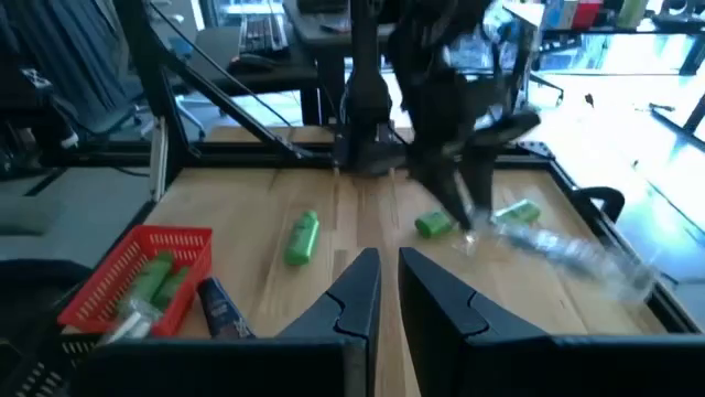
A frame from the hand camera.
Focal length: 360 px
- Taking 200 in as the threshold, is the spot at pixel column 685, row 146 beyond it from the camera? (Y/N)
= N
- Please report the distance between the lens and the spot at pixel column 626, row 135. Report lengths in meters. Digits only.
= 2.733
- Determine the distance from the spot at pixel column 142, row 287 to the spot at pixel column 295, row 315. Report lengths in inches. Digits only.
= 7.6
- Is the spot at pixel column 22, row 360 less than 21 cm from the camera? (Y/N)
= N
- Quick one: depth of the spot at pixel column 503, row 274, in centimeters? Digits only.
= 49.5
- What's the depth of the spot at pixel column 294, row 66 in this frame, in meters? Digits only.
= 1.004
